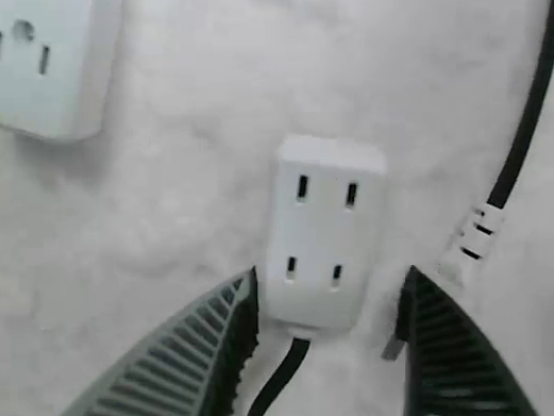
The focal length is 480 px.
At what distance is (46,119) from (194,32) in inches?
1.73

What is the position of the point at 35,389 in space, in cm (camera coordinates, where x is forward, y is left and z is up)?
(16.4, 8.0, -6.0)

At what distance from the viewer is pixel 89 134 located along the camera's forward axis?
12.8cm

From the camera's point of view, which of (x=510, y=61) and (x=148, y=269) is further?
(x=148, y=269)

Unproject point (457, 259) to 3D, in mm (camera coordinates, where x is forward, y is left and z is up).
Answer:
(134, -50, -14)

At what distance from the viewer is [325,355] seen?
148 mm

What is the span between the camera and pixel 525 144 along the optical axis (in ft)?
0.401

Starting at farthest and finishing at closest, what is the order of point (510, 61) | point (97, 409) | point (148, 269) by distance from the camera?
point (148, 269) > point (510, 61) > point (97, 409)

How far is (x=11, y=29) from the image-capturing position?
0.116 m

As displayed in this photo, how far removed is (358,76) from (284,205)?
3.8cm

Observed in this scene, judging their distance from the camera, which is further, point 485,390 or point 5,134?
point 5,134

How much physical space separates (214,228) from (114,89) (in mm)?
45

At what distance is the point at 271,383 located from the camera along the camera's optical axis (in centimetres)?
15.2

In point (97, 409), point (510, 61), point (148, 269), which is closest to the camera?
point (97, 409)

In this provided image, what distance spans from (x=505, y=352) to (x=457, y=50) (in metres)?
0.088

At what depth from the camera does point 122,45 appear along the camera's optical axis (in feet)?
0.396

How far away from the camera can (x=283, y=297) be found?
133 millimetres

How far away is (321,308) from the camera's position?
5.26 inches

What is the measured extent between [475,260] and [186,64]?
0.307ft

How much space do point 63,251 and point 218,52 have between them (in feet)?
0.243

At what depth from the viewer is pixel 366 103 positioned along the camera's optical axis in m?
0.121

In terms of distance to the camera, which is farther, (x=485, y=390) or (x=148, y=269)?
(x=148, y=269)

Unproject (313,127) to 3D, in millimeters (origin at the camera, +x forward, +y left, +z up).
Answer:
(124, -9, 21)
